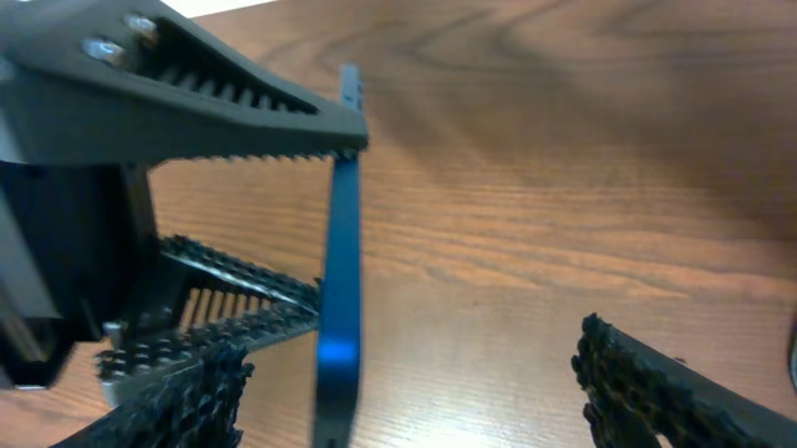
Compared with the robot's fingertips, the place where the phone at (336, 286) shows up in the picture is higher.
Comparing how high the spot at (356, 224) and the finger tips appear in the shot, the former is higher.
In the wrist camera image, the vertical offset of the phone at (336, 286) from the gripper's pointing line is 3.0 centimeters up.
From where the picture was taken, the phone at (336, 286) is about 7.3 centimeters away.
